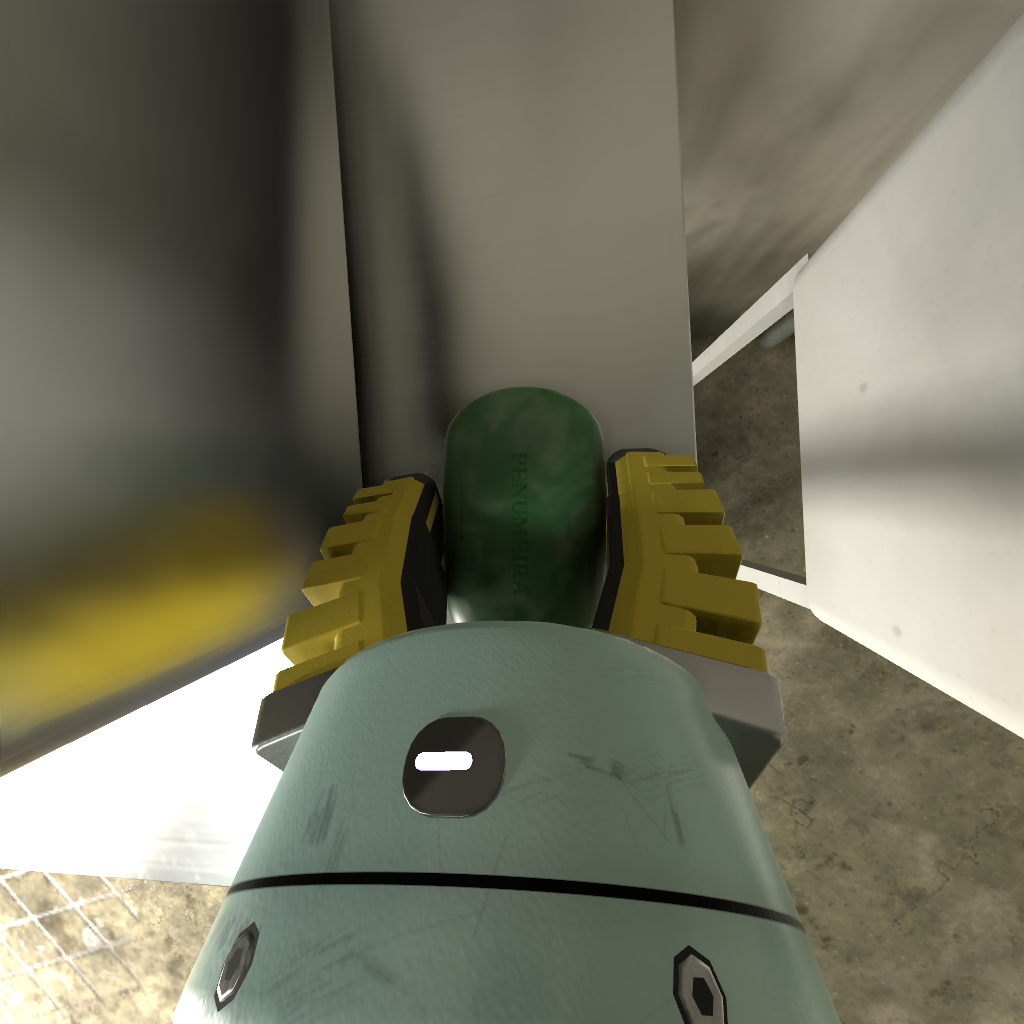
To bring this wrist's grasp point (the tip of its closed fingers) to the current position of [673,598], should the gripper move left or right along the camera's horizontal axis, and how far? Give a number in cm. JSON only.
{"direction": "right", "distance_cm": 2.6}

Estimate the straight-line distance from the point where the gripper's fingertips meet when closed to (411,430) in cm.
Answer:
8.4

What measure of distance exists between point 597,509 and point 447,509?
0.05 m

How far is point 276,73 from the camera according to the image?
0.391 feet

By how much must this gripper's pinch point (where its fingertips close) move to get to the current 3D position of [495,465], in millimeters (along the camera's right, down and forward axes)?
(-8, -16, -10)

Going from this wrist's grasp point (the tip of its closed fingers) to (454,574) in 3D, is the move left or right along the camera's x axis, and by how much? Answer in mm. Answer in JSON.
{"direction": "left", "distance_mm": 21}

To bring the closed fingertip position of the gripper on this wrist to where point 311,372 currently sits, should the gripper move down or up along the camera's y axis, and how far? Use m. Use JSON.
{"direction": "up", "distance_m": 0.052}

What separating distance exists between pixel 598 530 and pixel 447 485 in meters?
0.05

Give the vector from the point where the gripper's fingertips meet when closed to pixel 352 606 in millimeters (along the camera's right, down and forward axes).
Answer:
(-36, 18, -43)

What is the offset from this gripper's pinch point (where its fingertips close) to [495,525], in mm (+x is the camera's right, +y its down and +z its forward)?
(-8, 2, -10)

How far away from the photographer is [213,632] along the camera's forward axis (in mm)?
87

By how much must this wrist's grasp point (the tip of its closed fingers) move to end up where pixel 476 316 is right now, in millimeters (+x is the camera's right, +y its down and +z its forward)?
(-20, -92, 47)

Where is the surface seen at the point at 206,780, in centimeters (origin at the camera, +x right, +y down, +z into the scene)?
(-16.1, 14.2, 19.0)

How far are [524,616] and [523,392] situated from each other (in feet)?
0.22

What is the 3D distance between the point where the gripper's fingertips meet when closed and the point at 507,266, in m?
0.12

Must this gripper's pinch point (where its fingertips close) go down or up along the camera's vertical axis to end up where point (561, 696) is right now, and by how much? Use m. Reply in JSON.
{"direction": "down", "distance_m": 0.018}

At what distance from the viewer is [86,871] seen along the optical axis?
20.2 cm

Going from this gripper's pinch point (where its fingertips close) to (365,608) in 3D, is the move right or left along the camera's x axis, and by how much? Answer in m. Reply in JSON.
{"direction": "left", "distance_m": 0.034}

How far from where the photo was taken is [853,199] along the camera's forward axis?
52.1 centimetres

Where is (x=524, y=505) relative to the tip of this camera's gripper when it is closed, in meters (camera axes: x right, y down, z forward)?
(0.001, -0.004, -0.010)
